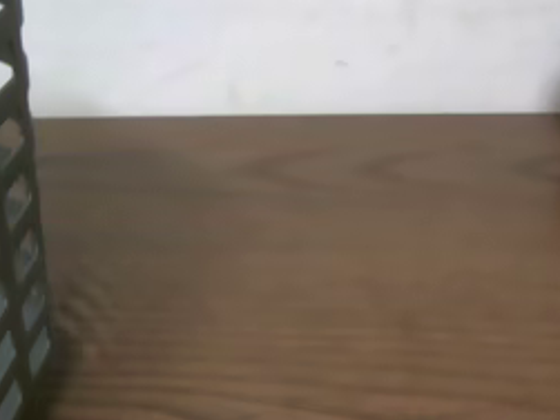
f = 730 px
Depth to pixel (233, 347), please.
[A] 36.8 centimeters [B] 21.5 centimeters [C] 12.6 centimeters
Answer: [A]
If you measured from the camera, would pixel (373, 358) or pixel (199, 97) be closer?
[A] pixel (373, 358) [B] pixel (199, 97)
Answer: [A]
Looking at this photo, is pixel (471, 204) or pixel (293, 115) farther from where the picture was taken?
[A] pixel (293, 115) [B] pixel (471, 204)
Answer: [A]
